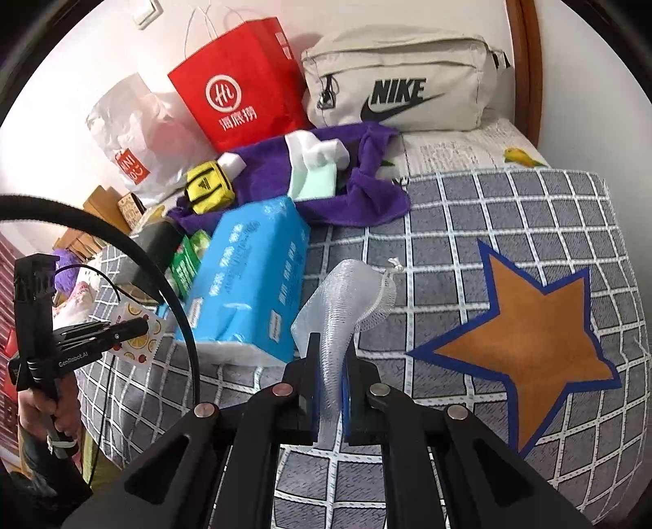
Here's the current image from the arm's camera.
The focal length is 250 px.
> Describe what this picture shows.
A black gripper holds a piece of white mesh over a grey checked cover with a star on it, with bags, a purple cloth, a blue pack and other small items piled behind.
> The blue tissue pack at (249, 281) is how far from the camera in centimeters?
18 cm.
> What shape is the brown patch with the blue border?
It is a five-pointed star.
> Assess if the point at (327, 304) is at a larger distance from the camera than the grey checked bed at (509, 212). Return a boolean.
False
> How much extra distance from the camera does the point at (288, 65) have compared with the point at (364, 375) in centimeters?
26 cm.
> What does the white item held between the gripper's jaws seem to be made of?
It seems to be made of a thin, soft mesh netting.
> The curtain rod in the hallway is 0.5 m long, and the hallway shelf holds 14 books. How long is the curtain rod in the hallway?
0.5 m
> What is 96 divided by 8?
It is 12.
